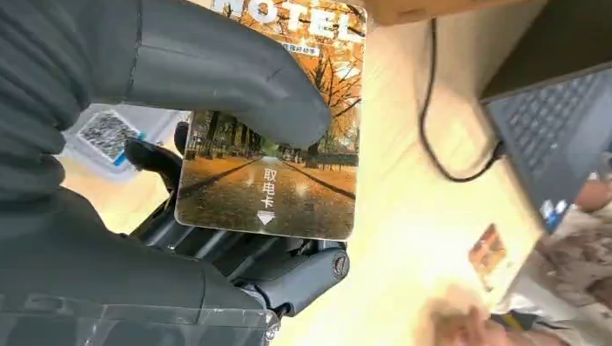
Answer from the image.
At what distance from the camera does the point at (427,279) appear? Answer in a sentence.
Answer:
The point at (427,279) sits 41.6 centimetres from the camera.
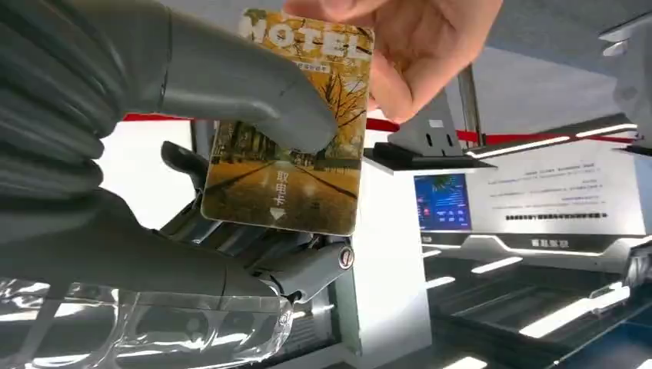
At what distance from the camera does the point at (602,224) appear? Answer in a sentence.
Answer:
The point at (602,224) sits 424.8 centimetres from the camera.
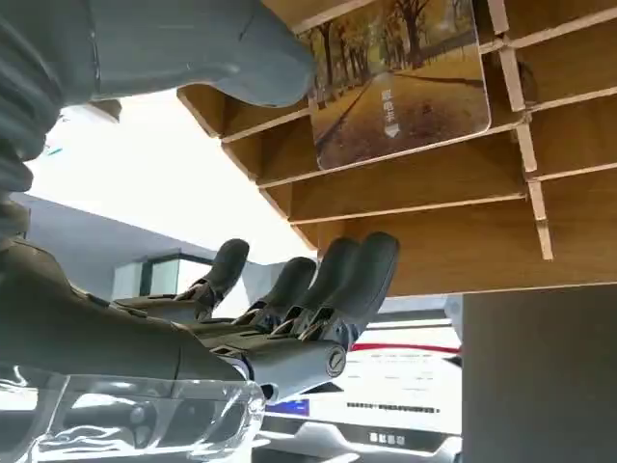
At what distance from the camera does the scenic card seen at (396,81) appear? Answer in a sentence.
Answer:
The scenic card seen at (396,81) sits 13.0 centimetres from the camera.
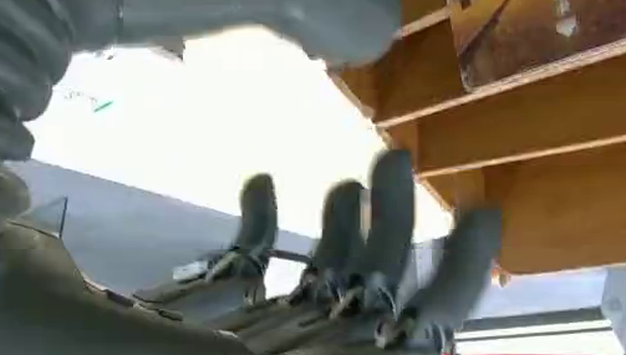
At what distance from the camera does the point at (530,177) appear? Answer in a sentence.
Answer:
The point at (530,177) sits 21.3 centimetres from the camera.
